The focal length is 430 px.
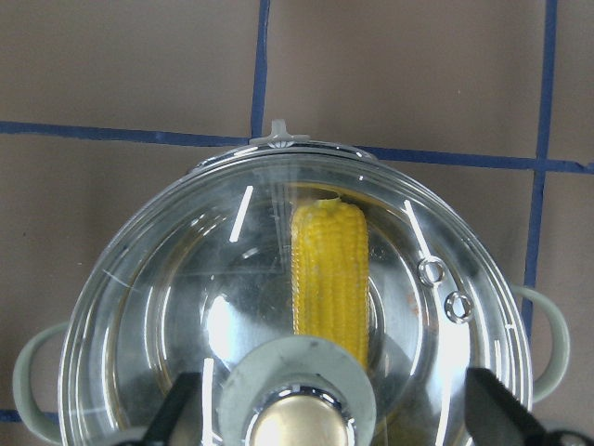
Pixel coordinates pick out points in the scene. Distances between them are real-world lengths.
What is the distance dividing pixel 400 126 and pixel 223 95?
14.7cm

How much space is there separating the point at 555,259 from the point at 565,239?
19mm

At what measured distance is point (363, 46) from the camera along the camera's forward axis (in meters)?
0.353

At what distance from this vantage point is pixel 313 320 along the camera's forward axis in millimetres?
266

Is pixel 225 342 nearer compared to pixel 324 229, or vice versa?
pixel 324 229

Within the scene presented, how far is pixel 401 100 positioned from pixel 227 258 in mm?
190

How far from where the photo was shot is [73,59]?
34.6 centimetres

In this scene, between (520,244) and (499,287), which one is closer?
(499,287)

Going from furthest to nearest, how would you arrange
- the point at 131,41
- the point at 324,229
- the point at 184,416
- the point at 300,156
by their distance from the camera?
the point at 131,41 > the point at 324,229 > the point at 300,156 > the point at 184,416

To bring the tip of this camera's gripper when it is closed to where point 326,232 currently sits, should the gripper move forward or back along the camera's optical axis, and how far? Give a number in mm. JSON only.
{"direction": "forward", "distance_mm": 101}

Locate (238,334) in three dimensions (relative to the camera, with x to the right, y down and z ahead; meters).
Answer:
(-0.045, 0.082, 0.319)

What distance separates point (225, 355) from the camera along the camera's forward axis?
317mm

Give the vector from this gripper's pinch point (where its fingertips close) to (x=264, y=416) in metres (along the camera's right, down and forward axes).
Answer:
(-0.025, 0.016, 0.004)

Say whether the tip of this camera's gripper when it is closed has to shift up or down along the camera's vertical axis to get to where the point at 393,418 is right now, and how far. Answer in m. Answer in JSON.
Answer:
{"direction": "down", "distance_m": 0.077}

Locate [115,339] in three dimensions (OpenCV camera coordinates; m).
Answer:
(-0.102, 0.065, 0.240)

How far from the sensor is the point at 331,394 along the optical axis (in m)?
0.170

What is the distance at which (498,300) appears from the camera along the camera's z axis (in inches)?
9.09

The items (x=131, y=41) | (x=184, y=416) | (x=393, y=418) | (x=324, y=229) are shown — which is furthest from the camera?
(x=131, y=41)

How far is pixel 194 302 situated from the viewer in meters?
0.307

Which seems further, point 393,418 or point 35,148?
point 35,148

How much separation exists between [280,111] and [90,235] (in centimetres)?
18.4

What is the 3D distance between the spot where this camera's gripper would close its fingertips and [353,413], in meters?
0.038

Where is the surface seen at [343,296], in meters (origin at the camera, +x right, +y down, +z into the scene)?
(0.027, 0.045, 0.264)

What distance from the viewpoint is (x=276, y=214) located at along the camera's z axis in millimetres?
296

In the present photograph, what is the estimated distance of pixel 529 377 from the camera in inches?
9.17

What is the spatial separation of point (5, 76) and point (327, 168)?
28.9cm

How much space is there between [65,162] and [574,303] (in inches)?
17.26
